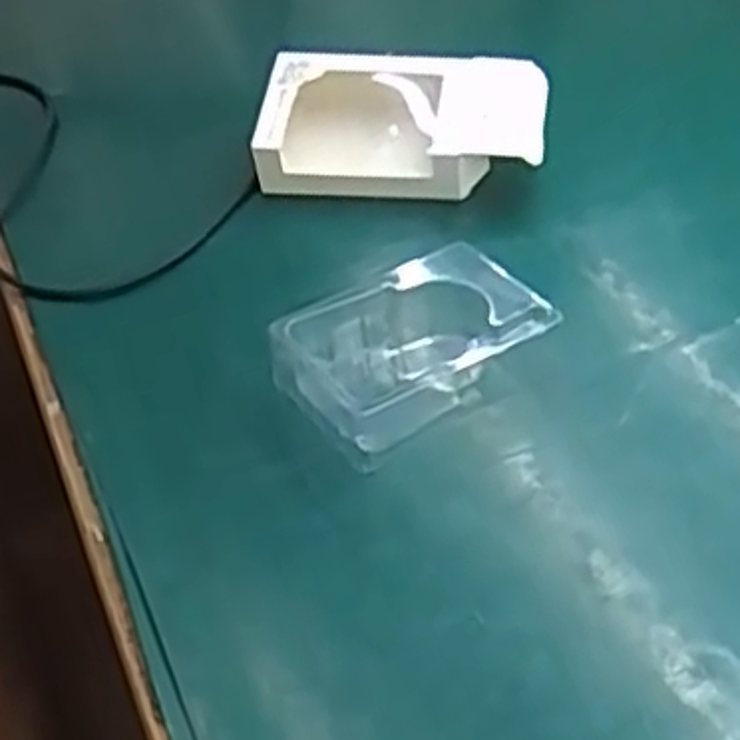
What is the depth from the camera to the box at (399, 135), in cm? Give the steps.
Opposite edges: (256, 122), (545, 131)
Actual size across the view ~ 18.7 cm
Size in the image = sqrt((545 - 256)**2 + (131 - 122)**2) = 289 px
Focal length ~ 1140 px
Distance from the camera = focal length * actual size / size in the image = 1140 * 18.7 / 289 = 73.8 cm
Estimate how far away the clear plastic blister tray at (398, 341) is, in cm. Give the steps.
Opposite edges: (302, 409), (509, 271)
Actual size across the view ~ 13.4 cm
Size in the image = sqrt((509 - 302)**2 + (409 - 271)**2) = 249 px
Distance from the camera = focal length * actual size / size in the image = 1140 * 13.4 / 249 = 61.3 cm
